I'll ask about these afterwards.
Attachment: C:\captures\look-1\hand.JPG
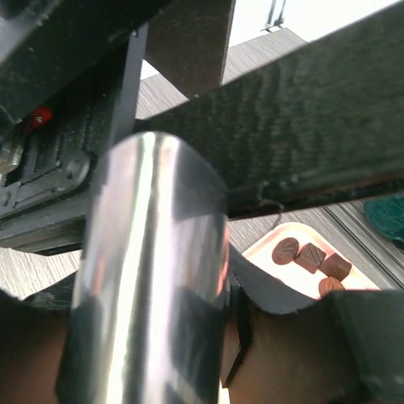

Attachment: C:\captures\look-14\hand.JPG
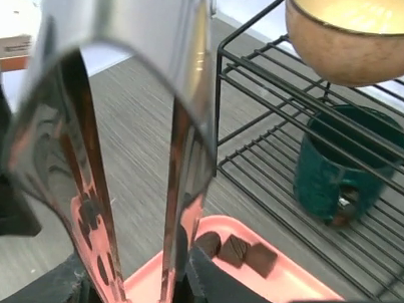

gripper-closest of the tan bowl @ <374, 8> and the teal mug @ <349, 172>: teal mug
